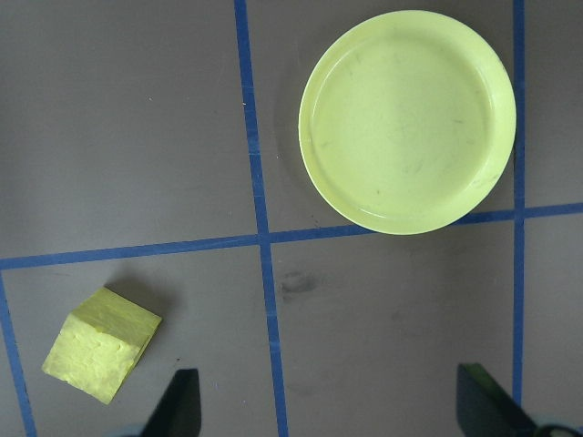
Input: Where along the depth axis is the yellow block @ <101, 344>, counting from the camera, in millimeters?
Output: 331 mm
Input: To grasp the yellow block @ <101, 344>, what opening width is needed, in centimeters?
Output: 6.4 cm
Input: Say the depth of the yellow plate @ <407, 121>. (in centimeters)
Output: 36.7 cm
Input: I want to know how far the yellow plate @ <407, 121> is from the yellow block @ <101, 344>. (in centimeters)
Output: 31.3 cm
